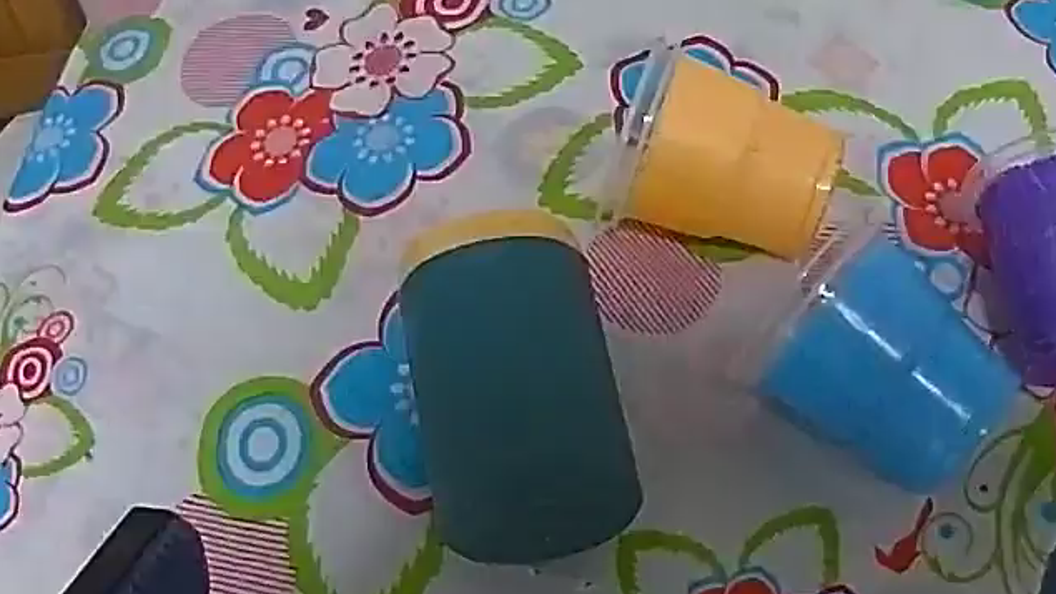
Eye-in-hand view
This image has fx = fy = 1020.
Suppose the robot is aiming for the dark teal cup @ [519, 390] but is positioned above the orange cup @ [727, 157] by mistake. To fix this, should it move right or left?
Left.
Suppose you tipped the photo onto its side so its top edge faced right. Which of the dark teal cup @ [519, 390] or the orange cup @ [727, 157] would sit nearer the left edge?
The dark teal cup.
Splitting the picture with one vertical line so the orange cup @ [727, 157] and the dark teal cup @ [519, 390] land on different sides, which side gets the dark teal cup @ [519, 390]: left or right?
Left.
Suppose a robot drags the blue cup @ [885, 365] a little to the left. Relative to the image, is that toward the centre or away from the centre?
Toward the centre.
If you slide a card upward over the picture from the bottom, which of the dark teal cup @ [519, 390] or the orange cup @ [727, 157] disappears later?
The orange cup.
